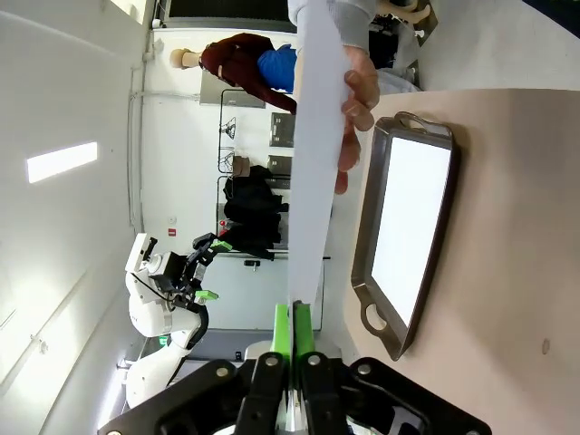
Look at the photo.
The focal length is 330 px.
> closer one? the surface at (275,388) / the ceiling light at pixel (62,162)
The surface at (275,388).
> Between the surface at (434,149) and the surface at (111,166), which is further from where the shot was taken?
The surface at (111,166).
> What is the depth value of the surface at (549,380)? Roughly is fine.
Approx. 0.2m.
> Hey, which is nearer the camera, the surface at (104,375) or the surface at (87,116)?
The surface at (87,116).
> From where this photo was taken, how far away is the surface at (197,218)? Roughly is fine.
Approx. 4.2m.
